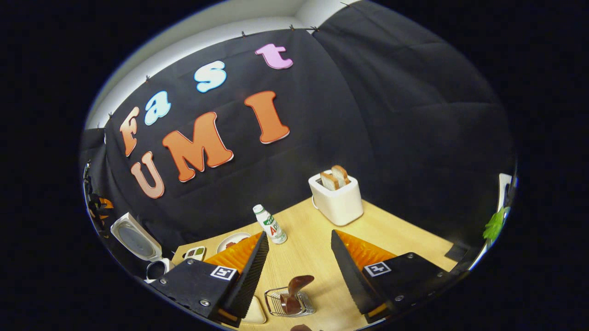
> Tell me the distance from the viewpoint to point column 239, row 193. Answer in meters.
0.759 meters.
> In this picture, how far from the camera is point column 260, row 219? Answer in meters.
0.463 meters.
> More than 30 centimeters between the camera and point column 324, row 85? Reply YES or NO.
YES.
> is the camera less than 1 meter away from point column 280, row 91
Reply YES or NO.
YES.
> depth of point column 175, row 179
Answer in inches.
25.3 inches.
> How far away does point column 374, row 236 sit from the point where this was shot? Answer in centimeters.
35.9 centimeters.
